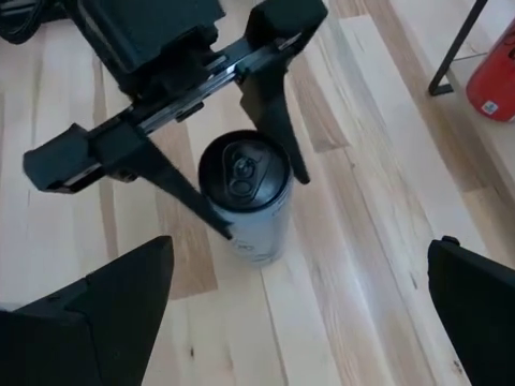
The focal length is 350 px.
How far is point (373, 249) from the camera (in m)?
0.341
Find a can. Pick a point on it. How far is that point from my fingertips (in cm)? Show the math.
Where the fingertips would meet: pixel (305, 254), depth ≈ 10.9 cm
Can: pixel (246, 171), depth ≈ 20.6 cm
Ahead = object depth - fingertip depth = 20.6 - 10.9 = 9.7 cm
Right of the fingertips ≈ -2.6 cm
Down from the fingertips ≈ -3.3 cm
Distance = √(ahead² + right² + down²) = √(9.7² + (-2.6)² + (-3.3)²) = 10.6 cm
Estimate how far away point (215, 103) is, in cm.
41.2
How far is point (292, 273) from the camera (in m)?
0.334
